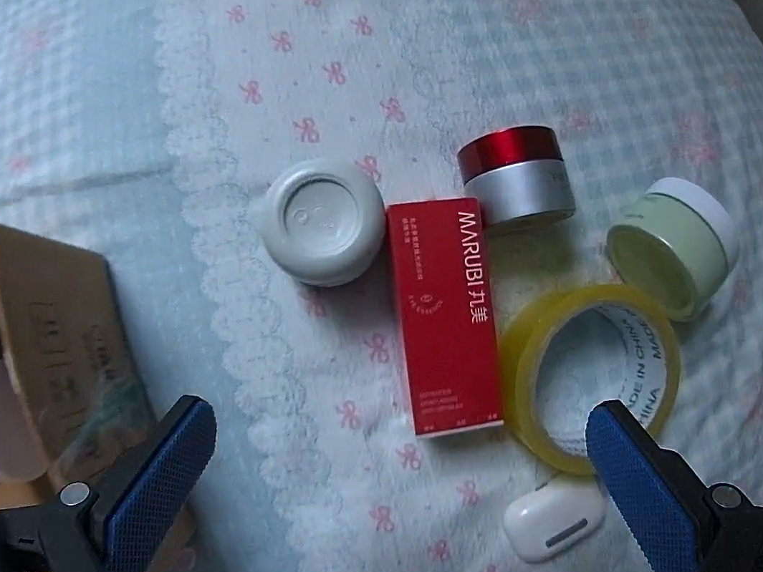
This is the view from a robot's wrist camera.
Shifting my gaze from the red-lidded silver jar to the white lid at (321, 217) in this shot, do my eyes move right or left? left
Scanning the image like a line of English text, which would you come to first, the white lid or the red-lidded silver jar? the white lid
